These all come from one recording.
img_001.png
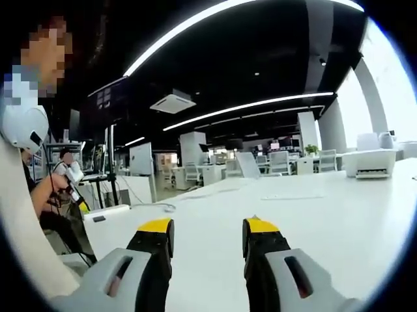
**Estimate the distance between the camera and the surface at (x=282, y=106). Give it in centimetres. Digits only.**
423

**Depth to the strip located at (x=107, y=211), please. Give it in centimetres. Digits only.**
42

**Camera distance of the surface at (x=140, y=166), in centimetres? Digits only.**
255

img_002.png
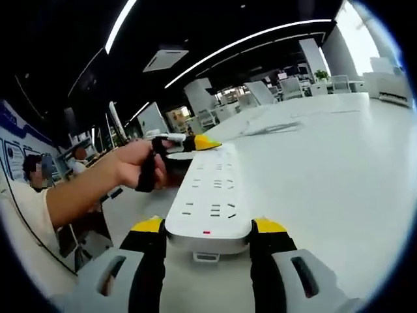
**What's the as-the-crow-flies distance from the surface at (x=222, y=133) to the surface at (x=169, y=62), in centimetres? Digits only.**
352

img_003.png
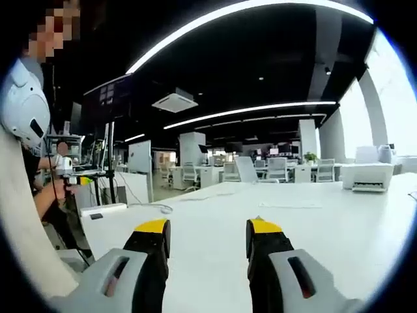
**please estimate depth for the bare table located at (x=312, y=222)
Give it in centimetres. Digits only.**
31

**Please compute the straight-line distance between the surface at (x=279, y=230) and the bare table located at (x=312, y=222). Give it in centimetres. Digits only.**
39

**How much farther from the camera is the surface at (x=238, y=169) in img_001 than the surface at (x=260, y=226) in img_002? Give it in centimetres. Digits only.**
364

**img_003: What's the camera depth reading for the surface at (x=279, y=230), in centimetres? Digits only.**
8

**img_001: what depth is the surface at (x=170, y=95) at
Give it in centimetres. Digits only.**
283

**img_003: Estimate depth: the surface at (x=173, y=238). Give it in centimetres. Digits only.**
31

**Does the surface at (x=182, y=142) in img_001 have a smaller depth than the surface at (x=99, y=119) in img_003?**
No.

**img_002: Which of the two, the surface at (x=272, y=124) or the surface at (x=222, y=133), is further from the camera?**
surface at (x=222, y=133)

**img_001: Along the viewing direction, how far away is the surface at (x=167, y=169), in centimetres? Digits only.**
484

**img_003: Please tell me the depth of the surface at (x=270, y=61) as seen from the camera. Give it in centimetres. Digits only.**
192

